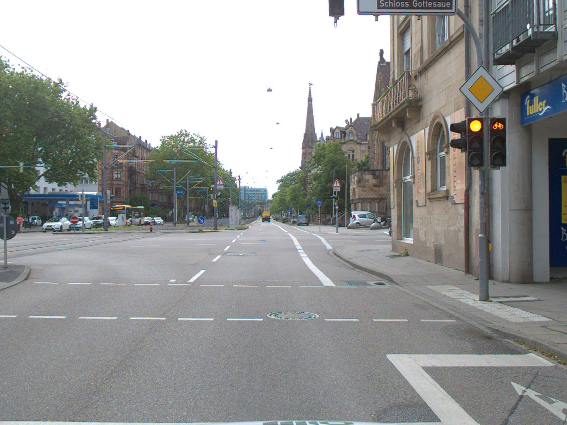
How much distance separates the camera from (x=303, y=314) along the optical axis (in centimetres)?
858

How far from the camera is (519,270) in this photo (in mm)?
12181

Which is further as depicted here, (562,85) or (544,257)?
(544,257)

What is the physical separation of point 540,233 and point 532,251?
48cm

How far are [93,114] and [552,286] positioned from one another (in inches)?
3018

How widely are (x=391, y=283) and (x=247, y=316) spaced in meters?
5.36

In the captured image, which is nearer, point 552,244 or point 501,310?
point 501,310

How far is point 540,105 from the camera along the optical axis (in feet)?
37.3

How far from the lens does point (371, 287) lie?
1204 centimetres

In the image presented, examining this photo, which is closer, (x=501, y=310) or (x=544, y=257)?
(x=501, y=310)

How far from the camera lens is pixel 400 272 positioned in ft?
46.4

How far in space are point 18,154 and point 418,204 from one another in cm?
6112

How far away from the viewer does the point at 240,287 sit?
11872 mm

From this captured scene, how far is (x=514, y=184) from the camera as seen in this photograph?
483 inches

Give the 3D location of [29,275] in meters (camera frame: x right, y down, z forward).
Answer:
(-5.79, 1.37, 12.99)

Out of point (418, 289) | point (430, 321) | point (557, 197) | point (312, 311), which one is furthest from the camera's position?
point (557, 197)

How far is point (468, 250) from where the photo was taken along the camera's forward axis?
44.6ft

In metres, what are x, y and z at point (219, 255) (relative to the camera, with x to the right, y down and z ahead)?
(-2.40, 1.54, 21.28)

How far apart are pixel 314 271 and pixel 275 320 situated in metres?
7.67

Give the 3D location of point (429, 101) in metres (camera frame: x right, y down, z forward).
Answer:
(4.31, -3.13, 16.89)

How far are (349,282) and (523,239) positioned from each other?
3.81 meters

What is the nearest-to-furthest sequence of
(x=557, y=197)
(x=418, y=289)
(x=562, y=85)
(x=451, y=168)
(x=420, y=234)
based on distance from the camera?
(x=562, y=85), (x=418, y=289), (x=557, y=197), (x=451, y=168), (x=420, y=234)

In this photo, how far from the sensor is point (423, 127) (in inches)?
692
